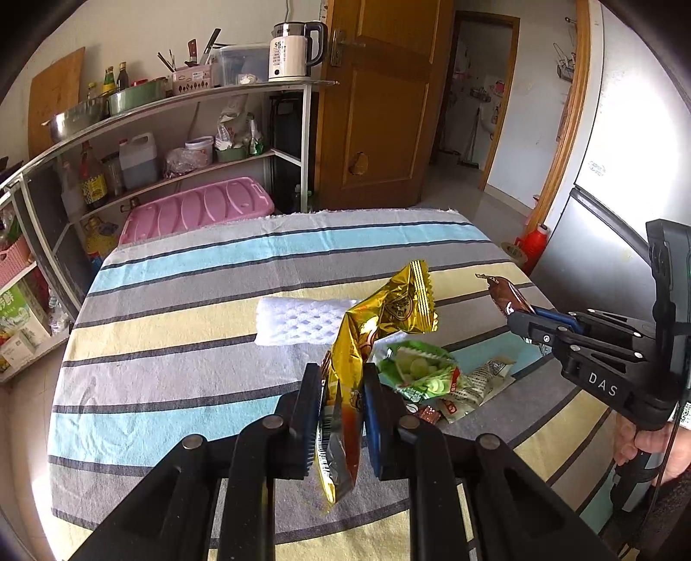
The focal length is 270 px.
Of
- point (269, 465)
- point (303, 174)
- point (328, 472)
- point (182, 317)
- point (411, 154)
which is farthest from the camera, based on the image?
point (411, 154)

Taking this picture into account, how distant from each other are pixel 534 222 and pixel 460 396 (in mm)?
1281

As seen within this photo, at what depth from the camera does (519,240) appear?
3.400 ft

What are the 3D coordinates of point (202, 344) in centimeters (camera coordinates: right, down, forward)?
(-11.8, 3.6, 20.0)

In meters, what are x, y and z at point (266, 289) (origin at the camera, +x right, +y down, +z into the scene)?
(-0.075, -0.012, 0.252)

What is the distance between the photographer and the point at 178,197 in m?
0.829

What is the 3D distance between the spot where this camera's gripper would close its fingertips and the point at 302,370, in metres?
0.072

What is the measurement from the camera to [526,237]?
3.390 ft

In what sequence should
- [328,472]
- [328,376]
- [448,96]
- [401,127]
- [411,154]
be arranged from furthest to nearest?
1. [448,96]
2. [411,154]
3. [401,127]
4. [328,376]
5. [328,472]

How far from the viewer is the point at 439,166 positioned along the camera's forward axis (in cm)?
257.9

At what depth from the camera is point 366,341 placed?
0.383 feet

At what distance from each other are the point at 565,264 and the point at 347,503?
2.734ft

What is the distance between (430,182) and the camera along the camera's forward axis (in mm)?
2061

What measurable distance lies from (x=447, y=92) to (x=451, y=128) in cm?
54.0

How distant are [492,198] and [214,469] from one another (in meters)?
2.704

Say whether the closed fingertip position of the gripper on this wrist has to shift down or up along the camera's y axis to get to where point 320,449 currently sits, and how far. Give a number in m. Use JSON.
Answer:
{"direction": "down", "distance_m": 0.023}

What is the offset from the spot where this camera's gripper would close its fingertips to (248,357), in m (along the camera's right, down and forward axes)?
(-0.073, 0.009, 0.067)

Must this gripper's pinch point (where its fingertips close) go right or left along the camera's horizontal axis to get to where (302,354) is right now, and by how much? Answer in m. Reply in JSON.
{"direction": "left", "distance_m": 0.031}

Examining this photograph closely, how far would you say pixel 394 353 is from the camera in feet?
0.603

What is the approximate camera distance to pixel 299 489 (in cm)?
13.2

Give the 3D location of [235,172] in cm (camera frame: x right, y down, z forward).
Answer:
(-48.0, -57.7, 101.5)

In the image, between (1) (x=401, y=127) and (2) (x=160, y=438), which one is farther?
(1) (x=401, y=127)

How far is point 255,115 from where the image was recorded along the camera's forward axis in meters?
0.964

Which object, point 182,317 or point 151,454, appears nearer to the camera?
point 151,454

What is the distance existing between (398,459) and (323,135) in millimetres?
1169

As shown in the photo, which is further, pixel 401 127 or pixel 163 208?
pixel 401 127

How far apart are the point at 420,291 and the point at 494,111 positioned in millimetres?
3897
